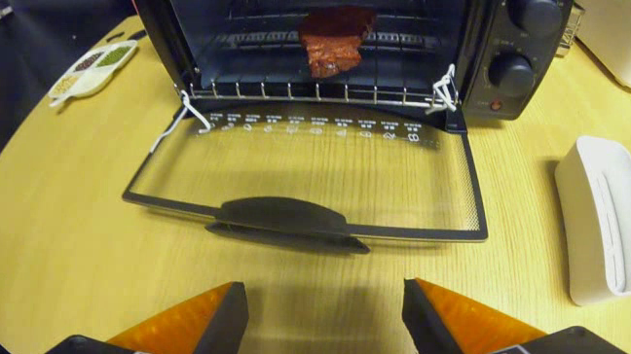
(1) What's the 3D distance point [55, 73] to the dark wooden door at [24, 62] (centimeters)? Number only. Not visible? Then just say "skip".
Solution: skip
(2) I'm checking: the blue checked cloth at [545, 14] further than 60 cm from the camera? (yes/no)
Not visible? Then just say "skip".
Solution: skip
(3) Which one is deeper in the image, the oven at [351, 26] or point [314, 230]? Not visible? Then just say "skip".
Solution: oven at [351, 26]
